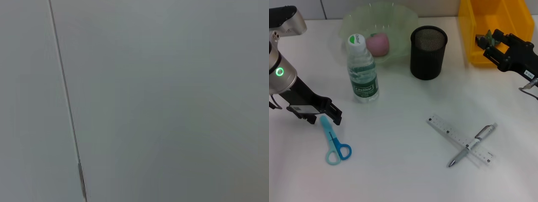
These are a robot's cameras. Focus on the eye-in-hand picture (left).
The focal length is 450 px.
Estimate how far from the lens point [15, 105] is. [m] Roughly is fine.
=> 0.69m
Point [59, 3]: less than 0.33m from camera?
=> No
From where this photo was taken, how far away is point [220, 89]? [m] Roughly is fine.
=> 0.46m
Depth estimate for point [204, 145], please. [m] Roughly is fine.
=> 0.48m
